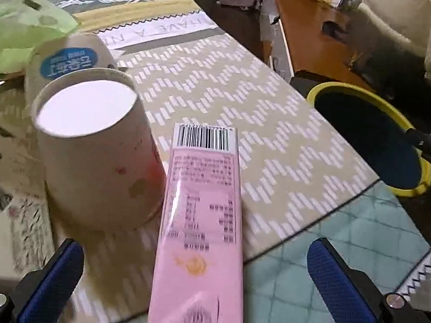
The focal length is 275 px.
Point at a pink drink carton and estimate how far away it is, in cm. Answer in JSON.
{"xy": [201, 234], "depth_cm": 12.1}
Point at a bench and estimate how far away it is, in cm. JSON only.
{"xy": [282, 136], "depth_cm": 23.8}
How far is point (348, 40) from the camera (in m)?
0.809
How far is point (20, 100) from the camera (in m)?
0.250
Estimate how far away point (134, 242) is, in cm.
16.8
